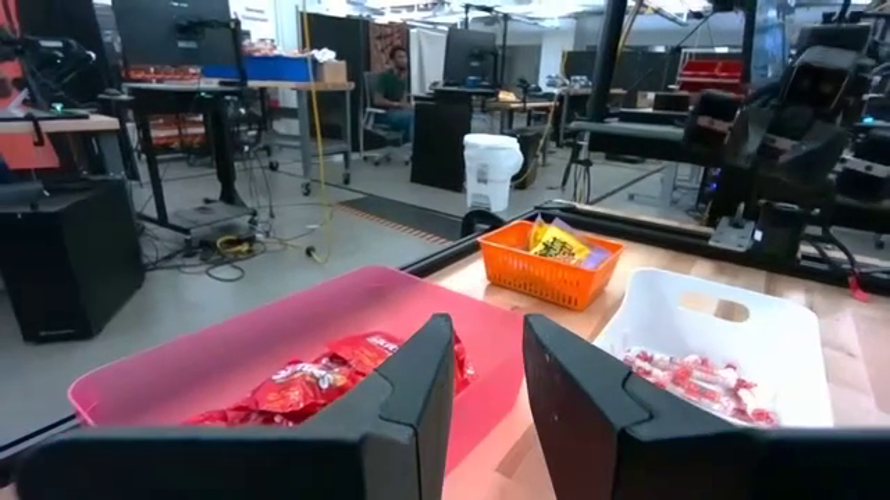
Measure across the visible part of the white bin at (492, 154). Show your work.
Real span: about 43.1 cm
Edge pixels: (466, 172), (516, 172)
Apparent span = 516 - 466 = 50 px
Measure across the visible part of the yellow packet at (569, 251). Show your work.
Real span: about 5.6 cm
Edge pixels: (541, 239), (586, 259)
Apparent span = sqrt((586 - 541)^2 + (259 - 239)^2) = 49 px
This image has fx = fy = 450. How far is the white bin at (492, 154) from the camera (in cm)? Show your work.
Depth = focal length * real span / apparent span = 450 * 43.1 / 50 = 387.9 cm
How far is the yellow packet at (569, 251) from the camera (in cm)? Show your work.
Depth = focal length * real span / apparent span = 450 * 5.6 / 49 = 51.4 cm
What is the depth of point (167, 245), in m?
2.885
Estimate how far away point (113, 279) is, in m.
2.129
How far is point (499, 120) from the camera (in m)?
4.724
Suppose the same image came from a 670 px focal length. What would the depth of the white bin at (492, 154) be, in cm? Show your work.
Depth = focal length * real span / apparent span = 670 * 43.1 / 50 = 577.5 cm
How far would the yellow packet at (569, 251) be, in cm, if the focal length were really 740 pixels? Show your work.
Depth = focal length * real span / apparent span = 740 * 5.6 / 49 = 84.6 cm
